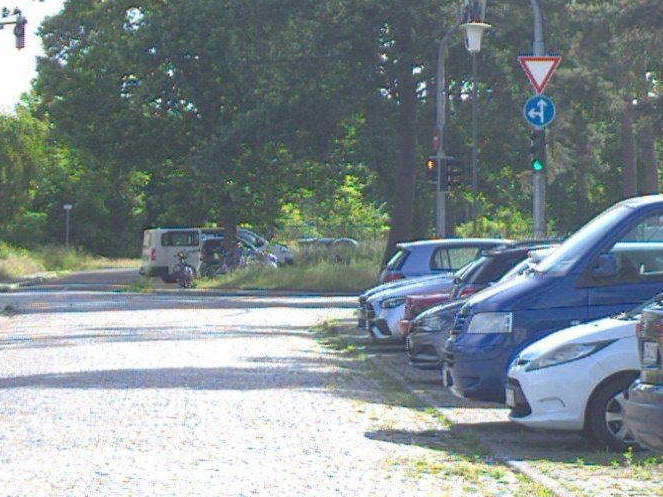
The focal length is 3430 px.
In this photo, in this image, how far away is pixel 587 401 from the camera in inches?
998

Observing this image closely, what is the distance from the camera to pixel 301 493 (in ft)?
63.8

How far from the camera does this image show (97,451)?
2335 centimetres

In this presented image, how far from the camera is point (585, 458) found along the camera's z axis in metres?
23.9

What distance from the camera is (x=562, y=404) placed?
2545 centimetres

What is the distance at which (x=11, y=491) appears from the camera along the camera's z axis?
19391 mm
